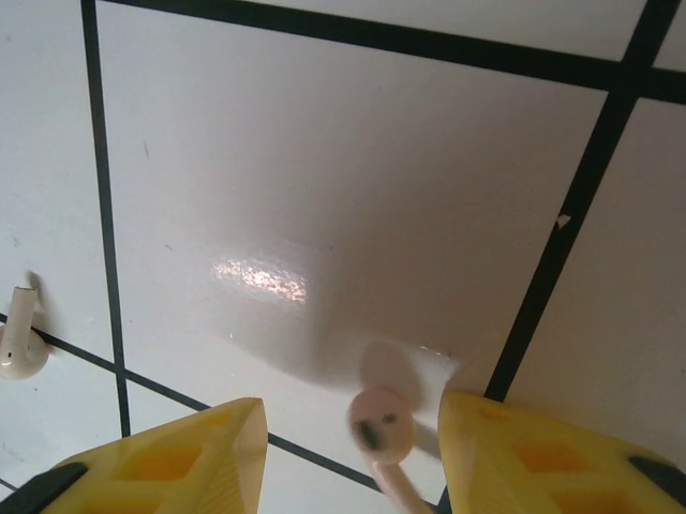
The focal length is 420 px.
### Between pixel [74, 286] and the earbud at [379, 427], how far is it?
9.4 centimeters

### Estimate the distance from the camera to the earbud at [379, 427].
9.7 centimeters

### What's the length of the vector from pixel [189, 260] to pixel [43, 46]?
5.6 centimeters

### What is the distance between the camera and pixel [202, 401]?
11.9 centimeters

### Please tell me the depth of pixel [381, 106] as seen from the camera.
7.3 centimeters

